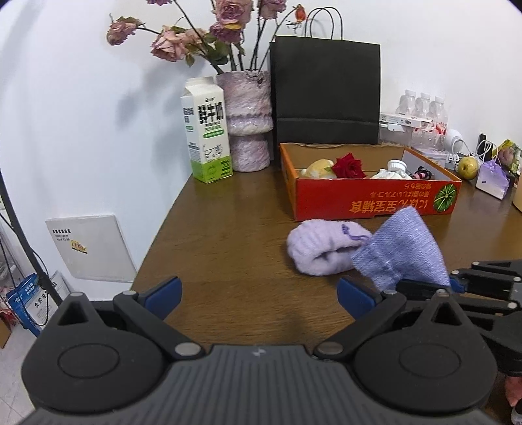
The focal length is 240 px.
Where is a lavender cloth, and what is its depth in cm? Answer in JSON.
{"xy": [321, 247], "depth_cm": 25.4}
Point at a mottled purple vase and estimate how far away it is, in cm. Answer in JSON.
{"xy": [247, 89], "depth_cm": 47.2}
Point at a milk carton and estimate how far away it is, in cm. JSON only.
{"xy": [202, 99], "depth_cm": 44.7}
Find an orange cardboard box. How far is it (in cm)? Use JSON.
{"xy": [329, 198], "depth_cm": 35.1}
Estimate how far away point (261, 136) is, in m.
0.551
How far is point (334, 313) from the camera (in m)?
0.224
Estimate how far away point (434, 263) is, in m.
0.156
